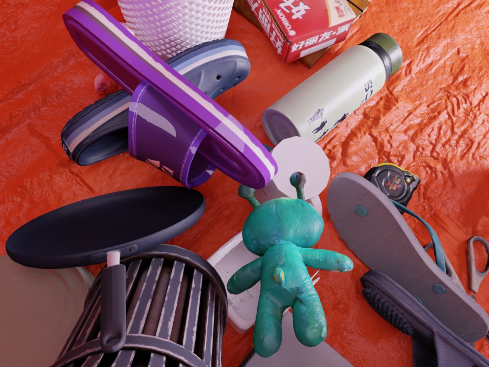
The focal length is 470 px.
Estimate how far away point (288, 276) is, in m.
0.425
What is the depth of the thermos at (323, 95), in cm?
65.5
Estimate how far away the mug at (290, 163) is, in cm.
57.6
